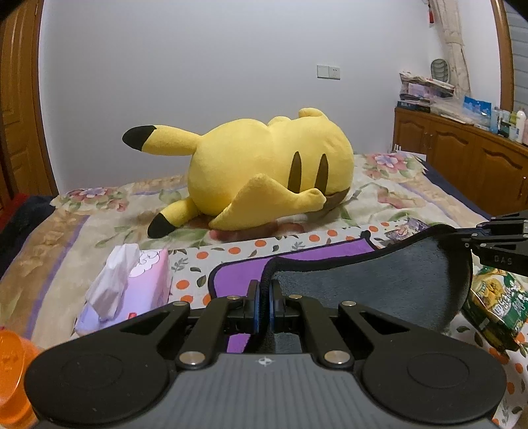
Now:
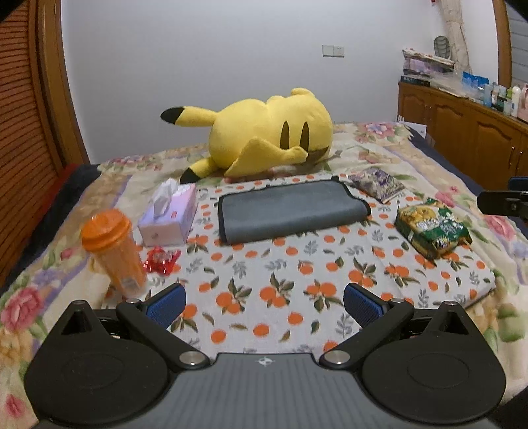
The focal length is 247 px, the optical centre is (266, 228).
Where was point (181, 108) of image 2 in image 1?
[152, 127]
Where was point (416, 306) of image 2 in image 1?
[501, 424]
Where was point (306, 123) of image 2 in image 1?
[324, 155]
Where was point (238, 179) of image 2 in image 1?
[229, 233]
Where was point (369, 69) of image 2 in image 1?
[366, 93]
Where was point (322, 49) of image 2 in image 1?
[317, 70]
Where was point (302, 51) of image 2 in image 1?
[295, 71]
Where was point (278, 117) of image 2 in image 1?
[286, 146]
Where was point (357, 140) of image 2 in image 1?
[369, 176]
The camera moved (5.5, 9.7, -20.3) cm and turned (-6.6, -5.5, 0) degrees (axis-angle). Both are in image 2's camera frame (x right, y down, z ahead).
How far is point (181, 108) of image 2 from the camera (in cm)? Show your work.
Match in image 1: (152, 127)
Lens distortion: too large to triangulate
Depth by eye ≈ 63.7 cm
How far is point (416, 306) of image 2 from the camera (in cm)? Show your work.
Match in image 1: (501, 424)
Lens distortion: too large to triangulate
Depth by eye ≈ 30.0 cm
